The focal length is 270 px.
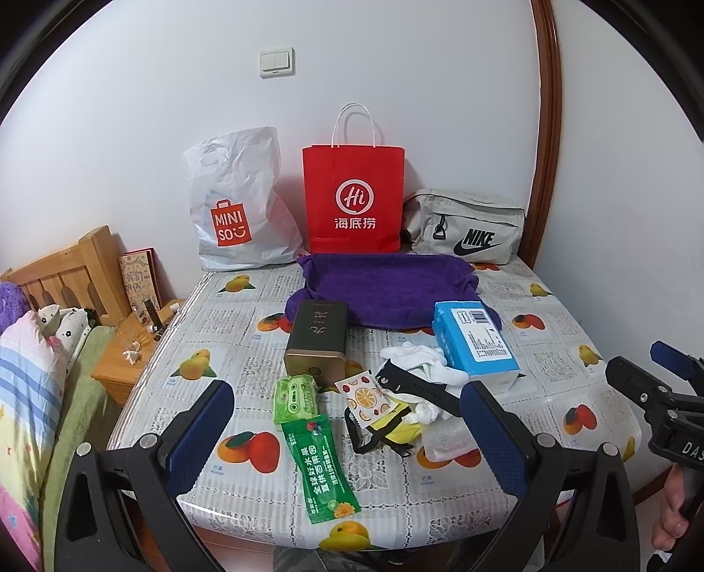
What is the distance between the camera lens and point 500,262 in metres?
0.668

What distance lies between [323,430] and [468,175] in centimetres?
75.7

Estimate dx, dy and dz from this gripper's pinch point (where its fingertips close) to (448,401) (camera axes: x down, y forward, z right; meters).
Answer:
(0.075, 0.148, 0.114)

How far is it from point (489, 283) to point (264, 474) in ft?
1.997

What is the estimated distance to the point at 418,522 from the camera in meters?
0.213

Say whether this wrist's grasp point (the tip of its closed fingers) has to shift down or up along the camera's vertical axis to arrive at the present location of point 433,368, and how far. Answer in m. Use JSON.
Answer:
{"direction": "down", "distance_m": 0.041}

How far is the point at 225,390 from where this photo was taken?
0.327ft

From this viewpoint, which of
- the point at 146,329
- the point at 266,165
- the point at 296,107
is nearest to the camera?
the point at 266,165

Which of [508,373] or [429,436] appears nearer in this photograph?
[429,436]

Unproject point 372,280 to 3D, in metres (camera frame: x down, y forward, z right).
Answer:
(-0.054, 0.582, 0.054)

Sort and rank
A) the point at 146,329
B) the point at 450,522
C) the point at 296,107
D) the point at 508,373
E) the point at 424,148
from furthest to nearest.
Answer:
the point at 146,329 → the point at 424,148 → the point at 296,107 → the point at 508,373 → the point at 450,522

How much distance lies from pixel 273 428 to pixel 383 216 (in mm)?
508

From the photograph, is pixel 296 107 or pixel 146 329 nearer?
pixel 296 107

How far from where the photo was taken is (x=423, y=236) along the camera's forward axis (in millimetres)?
655

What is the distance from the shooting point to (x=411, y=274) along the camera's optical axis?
0.600 m

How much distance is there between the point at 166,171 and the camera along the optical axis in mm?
591

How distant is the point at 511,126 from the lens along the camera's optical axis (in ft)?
1.870

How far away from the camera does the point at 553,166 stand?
0.582m

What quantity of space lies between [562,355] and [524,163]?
2.028 feet

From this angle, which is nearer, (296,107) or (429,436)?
(429,436)

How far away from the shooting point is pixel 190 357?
0.395 meters

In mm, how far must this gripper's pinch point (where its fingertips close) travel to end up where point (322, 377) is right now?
239

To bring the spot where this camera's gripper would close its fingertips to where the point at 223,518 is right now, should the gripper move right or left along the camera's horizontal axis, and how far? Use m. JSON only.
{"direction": "left", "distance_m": 0.137}

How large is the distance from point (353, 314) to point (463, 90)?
685 mm

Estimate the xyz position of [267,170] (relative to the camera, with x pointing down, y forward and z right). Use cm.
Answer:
(-27.7, 48.9, -16.5)

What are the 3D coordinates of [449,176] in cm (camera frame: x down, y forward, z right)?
(-37.0, 67.5, 29.1)

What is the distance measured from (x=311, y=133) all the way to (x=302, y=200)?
18.7 centimetres
